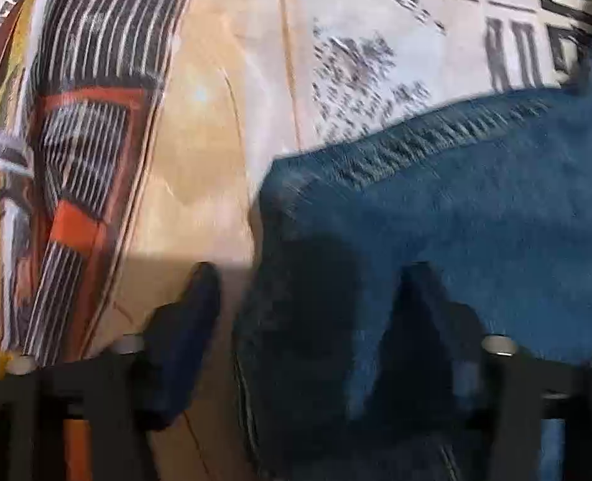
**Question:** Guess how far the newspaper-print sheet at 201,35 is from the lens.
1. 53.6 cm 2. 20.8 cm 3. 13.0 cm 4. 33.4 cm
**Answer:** 3

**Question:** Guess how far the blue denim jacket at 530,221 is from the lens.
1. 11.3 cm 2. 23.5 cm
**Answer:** 1

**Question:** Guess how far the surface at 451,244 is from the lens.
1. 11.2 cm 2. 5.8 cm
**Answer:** 1

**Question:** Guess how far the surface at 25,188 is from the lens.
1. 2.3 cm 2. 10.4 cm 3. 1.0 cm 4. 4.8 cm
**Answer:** 2

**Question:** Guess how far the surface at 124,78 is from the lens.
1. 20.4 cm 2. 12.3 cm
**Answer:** 2

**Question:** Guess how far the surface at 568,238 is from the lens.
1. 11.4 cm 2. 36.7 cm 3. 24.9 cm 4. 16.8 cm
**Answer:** 1

